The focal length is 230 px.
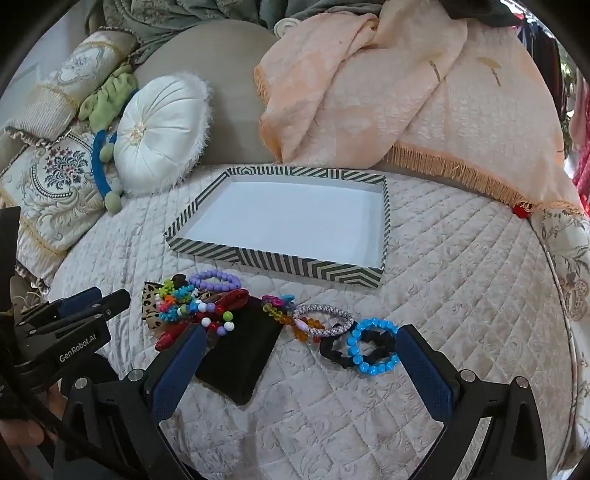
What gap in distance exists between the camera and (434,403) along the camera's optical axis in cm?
6.3

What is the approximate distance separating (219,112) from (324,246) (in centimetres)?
51.5

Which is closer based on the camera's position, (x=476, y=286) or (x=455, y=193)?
(x=476, y=286)

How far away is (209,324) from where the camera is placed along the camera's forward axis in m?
0.20

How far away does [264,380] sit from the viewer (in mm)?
198

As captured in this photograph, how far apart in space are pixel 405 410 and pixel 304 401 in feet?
0.32

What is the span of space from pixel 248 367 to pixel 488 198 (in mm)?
589

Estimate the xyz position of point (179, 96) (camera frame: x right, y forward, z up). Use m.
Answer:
(-0.303, 0.410, 0.426)

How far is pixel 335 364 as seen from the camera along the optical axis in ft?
0.67

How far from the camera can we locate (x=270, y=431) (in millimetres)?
163

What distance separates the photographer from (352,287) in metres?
0.27

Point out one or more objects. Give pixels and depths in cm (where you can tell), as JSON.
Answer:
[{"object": "black scrunchie", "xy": [343, 354], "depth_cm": 21.1}, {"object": "black pouch", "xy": [240, 354], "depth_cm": 18.8}, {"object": "braided hair tie", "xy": [325, 319]}, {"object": "quilted bedspread", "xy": [442, 295], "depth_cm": 24.2}, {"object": "striped tray", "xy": [280, 259], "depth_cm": 26.9}, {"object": "peach throw", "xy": [369, 92], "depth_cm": 35.4}]

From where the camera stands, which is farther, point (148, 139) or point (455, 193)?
point (148, 139)

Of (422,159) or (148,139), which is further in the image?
(148,139)

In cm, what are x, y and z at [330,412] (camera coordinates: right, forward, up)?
(3.0, 17.1, -13.5)

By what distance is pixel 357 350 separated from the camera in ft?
0.63

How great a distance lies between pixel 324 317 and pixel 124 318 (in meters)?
0.29

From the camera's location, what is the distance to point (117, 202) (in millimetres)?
502
